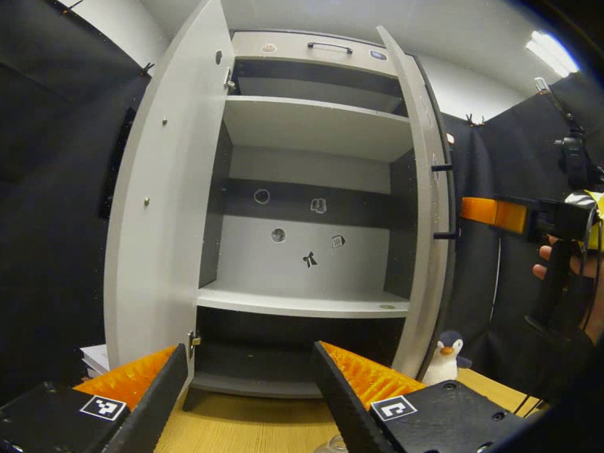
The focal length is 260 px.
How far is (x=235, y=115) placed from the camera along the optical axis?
50.8cm

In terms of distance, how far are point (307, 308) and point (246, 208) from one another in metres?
0.36

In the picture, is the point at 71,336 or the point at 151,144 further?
the point at 71,336

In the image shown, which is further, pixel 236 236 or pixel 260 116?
pixel 236 236

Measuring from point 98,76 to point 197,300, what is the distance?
1005mm

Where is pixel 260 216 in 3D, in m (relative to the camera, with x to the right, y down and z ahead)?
(-0.109, -0.030, 0.672)

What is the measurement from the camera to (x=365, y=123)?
51.8 centimetres

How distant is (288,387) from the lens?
0.43 meters

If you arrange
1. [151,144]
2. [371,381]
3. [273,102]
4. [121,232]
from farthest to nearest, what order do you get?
1. [273,102]
2. [151,144]
3. [121,232]
4. [371,381]

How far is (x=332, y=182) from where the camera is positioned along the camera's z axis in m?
0.70

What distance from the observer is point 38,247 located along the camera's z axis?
0.47 meters

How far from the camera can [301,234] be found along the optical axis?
68.2 cm

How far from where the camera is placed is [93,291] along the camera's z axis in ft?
2.41

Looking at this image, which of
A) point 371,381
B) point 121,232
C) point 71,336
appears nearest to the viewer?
point 371,381

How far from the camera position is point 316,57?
1.585 ft

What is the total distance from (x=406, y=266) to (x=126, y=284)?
583 mm

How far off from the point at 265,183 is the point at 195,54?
45.4 centimetres

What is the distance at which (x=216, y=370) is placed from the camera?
43.7 cm

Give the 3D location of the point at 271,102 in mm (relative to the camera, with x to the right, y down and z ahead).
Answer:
(-49, -284, 460)

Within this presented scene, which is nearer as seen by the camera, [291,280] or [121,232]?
[121,232]

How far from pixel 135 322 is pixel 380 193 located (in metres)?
0.69

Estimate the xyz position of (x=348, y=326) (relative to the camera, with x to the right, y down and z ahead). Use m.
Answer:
(0.142, 0.317, 0.674)

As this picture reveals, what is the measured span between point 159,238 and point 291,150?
0.54 meters
